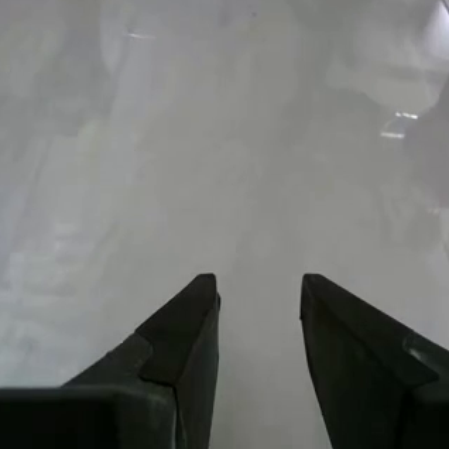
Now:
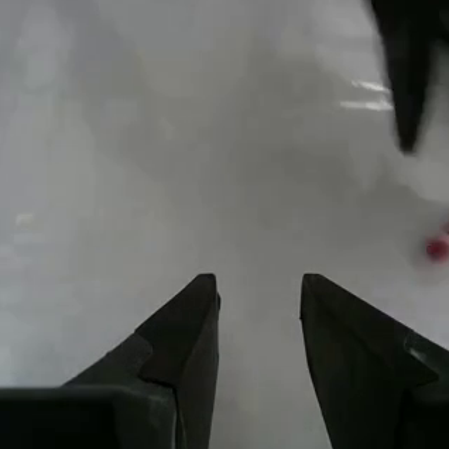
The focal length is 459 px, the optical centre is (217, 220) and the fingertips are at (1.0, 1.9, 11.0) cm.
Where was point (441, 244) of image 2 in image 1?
out of view
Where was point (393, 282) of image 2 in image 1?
[447, 316]
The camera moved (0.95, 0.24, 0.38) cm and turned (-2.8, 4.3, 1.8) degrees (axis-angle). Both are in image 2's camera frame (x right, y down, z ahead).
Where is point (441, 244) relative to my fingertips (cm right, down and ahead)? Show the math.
Match in image 1: out of view, so can't triangulate
Depth by eye ≈ 16.7 cm
Right of the camera = (x − centre x) × depth / focal length = (441 − 217) × 16.7 / 459 = 8.1 cm
Down from the camera = (y − centre y) × depth / focal length = (244 − 220) × 16.7 / 459 = 0.9 cm
Offset = (right, down, depth) − fingertips = (8.1, 0.9, 16.7) − (1.0, 1.9, 11.0) = (7.1, -1.0, 5.7) cm
Between the fingers? no
